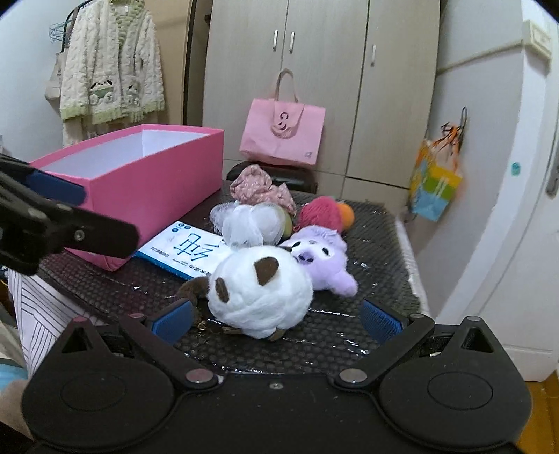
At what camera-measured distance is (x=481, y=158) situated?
553 mm

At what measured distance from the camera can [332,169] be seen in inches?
45.61

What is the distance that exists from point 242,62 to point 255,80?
0.11 metres

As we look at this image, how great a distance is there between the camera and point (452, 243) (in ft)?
2.25

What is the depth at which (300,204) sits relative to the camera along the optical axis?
1.503 ft

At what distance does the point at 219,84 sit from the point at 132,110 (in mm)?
433

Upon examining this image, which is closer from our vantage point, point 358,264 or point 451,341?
point 451,341

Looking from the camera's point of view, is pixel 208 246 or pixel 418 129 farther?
pixel 418 129

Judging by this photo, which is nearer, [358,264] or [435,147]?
[358,264]

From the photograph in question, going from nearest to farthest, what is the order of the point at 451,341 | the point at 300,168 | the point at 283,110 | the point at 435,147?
the point at 451,341
the point at 435,147
the point at 283,110
the point at 300,168

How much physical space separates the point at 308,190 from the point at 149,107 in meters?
0.88

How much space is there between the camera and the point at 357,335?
23.0cm

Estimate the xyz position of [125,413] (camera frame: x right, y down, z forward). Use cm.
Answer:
(-3.0, 3.4, 3.8)

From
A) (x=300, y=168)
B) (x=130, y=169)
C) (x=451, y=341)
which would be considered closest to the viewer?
(x=451, y=341)

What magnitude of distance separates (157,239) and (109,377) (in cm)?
26.9

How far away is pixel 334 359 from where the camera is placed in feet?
0.67

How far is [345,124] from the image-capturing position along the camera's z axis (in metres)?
1.04

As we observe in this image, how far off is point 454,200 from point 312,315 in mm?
753

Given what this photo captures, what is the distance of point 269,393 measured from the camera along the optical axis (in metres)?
0.05

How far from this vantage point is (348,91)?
953 mm

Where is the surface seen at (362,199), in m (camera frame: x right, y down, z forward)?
(0.424, -0.221, 1.209)

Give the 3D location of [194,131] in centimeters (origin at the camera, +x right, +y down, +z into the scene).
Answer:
(-14.8, -20.7, 43.2)

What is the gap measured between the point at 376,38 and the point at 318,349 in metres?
1.20
